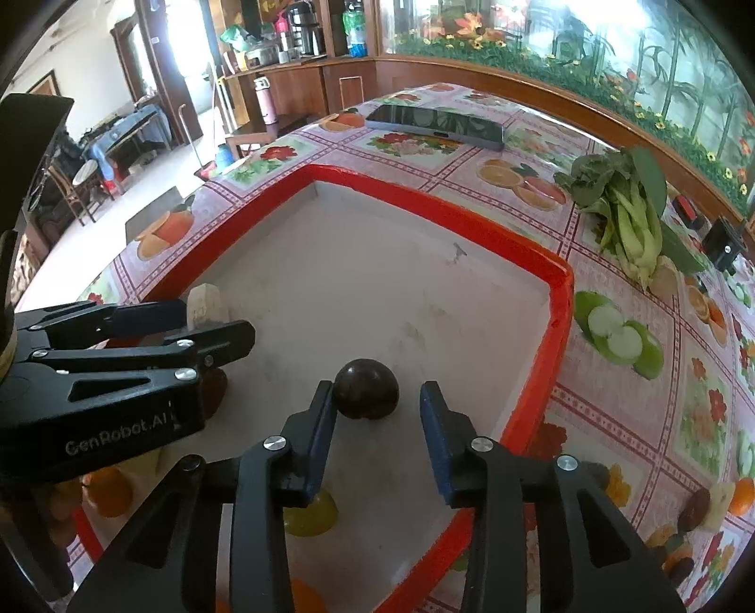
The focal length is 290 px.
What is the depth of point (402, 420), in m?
0.123
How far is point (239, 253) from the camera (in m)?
0.182
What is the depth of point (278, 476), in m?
0.067
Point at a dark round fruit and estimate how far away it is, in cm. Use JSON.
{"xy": [366, 389], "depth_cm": 11.0}
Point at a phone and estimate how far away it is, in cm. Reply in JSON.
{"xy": [434, 125], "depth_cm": 27.3}
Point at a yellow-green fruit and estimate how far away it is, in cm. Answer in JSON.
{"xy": [314, 517], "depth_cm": 8.7}
